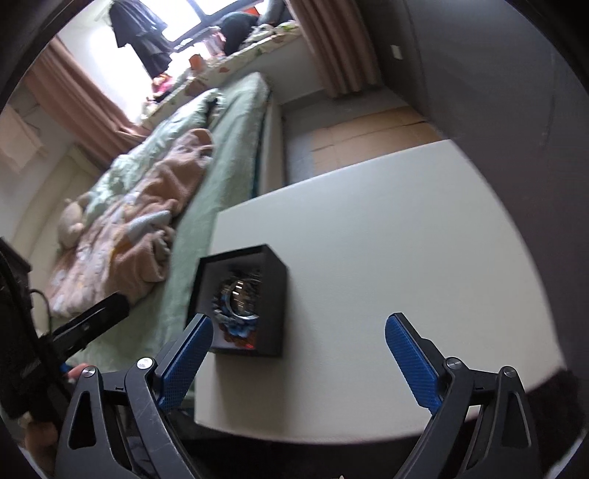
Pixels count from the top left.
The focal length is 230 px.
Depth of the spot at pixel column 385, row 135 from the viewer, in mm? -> About 1000 millimetres from the camera.
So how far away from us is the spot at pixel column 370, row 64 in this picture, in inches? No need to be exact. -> Around 43 inches.
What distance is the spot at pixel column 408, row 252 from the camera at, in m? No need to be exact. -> About 0.23 metres.
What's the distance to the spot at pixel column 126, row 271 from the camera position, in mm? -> 353 millimetres, roughly.
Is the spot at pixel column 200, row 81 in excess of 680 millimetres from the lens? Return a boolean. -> true
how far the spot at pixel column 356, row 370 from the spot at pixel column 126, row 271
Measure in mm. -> Best guess: 431 millimetres.
